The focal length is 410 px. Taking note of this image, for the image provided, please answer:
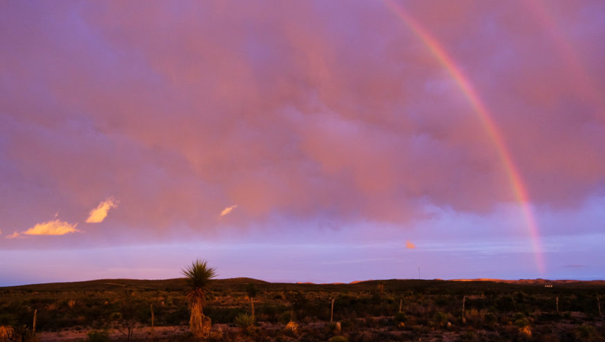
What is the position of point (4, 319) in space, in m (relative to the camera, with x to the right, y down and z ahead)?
(-13.08, 6.55, 18.43)

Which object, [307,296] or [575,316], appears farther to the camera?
[307,296]

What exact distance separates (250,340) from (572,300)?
38.3 metres

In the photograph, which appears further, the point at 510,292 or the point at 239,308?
the point at 510,292

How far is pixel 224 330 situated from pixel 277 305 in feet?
43.1

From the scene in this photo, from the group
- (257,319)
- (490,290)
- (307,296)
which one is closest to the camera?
(257,319)

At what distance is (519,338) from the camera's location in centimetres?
2079

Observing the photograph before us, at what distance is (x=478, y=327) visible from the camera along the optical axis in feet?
82.9

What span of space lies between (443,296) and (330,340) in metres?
36.9

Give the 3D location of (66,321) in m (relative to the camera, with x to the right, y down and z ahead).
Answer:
(-15.97, 10.25, 28.32)

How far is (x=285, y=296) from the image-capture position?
51.1 metres

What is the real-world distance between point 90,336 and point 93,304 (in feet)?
71.2

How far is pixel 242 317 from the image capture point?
886 inches

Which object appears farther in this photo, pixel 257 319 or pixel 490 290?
pixel 490 290

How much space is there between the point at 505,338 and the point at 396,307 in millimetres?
14917

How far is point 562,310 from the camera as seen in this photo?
36197 mm

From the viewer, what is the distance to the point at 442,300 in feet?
138

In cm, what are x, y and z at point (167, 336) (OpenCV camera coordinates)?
(-711, 878, 2188)

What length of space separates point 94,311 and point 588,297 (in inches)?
1962

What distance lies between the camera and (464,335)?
21423 mm

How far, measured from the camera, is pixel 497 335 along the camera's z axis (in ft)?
72.2

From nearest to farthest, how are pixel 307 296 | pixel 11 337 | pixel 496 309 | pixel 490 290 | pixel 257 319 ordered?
pixel 11 337
pixel 257 319
pixel 496 309
pixel 307 296
pixel 490 290

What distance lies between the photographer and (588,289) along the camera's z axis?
2714 inches
